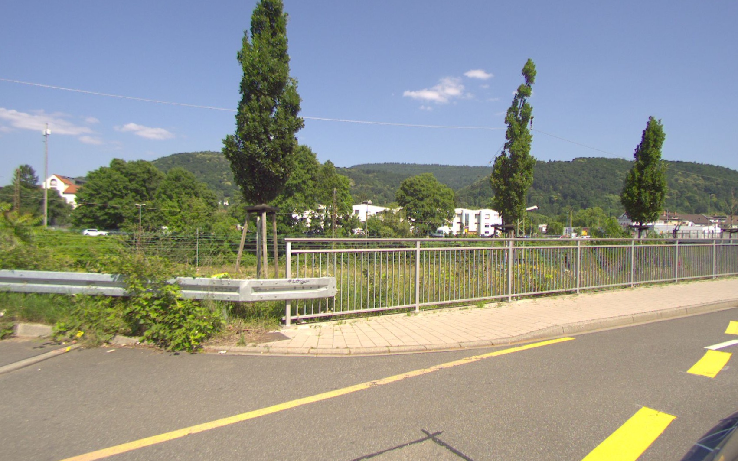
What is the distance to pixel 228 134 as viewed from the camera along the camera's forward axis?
829 centimetres

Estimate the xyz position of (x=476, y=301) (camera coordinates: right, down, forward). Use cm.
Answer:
(214, 136, 864)

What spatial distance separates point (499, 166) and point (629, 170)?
23.5 feet

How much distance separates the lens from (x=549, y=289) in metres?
10.5

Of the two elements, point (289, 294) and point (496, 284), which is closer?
point (289, 294)

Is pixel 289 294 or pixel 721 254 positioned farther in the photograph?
pixel 721 254

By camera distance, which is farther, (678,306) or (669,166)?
(669,166)

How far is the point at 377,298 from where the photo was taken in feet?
24.9

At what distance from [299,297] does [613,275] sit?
9601mm

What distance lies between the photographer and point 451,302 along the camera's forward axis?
8.64 meters

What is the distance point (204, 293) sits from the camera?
609 centimetres

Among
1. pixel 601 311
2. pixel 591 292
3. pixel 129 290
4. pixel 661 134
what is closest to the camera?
pixel 129 290

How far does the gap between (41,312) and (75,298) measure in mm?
459

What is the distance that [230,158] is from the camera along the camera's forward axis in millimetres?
8394

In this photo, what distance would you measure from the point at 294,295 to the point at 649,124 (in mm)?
15156

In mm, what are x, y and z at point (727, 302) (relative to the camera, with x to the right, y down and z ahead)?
(7943, 1530, 9662)

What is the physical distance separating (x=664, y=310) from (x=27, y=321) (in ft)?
34.8

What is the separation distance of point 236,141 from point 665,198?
48.8 feet

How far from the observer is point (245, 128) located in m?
7.93

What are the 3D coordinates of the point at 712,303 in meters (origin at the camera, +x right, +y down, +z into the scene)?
(7.29, 1.49, 9.26)

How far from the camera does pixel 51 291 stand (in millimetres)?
6145

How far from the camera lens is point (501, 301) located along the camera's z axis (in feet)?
29.1

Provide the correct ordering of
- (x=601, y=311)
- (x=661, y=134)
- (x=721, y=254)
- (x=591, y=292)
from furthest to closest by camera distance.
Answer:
(x=661, y=134), (x=721, y=254), (x=591, y=292), (x=601, y=311)
